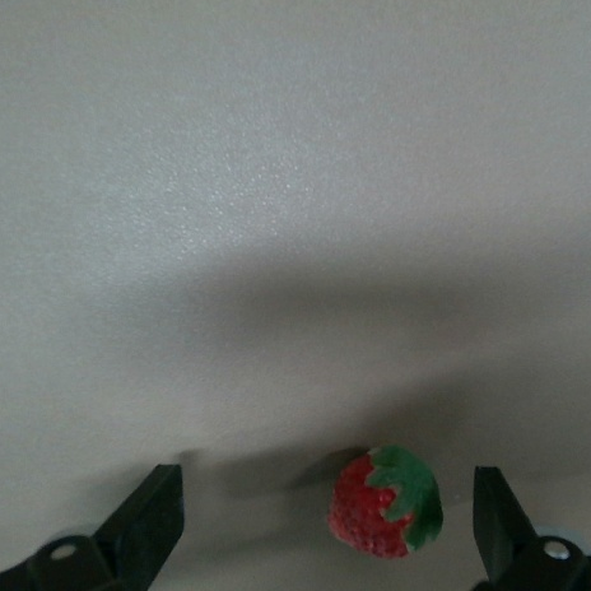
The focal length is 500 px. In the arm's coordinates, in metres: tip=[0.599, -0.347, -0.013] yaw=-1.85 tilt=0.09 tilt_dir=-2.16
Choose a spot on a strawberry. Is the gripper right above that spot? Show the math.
Strawberry: pixel (386, 505)
Going straight down, the gripper lands at: (329, 477)
Gap right in the image ≈ 0.014 m
Gap up in the image ≈ 0.008 m (measured parallel to the ground, though from here the point appears below the landing spot)
Image right, in the arm's axes = (cos(yaw), sin(yaw)) = (cos(-1.85), sin(-1.85)) = (-0.276, -0.961)
Image up, in the arm's axes = (-sin(yaw), cos(yaw)) = (0.961, -0.276)
Move = gap right * image right + gap up * image up = 0.014 * (-0.276, -0.961) + 0.008 * (0.961, -0.276) = (0.004, -0.016) m
Goal = tip + move = (0.599, -0.347) + (0.004, -0.016) = (0.603, -0.363) m
Length of the move = sqrt(0.004^2 + (-0.016)^2) = 0.016 m
Lined up (within 0.02 m)? 0.016 < 0.02, so yes
